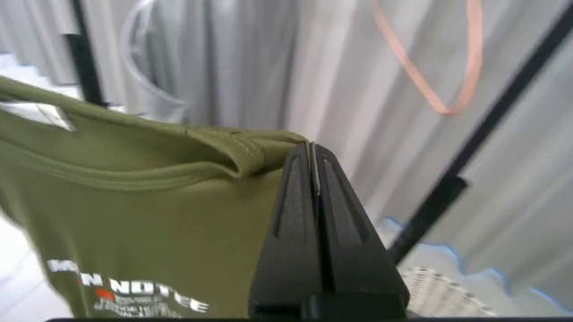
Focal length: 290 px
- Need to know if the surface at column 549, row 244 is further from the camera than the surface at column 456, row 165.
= yes
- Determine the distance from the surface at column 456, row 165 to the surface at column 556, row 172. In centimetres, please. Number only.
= 71.3
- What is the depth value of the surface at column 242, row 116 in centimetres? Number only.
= 133.1
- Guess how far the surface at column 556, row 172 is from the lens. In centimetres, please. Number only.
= 86.9
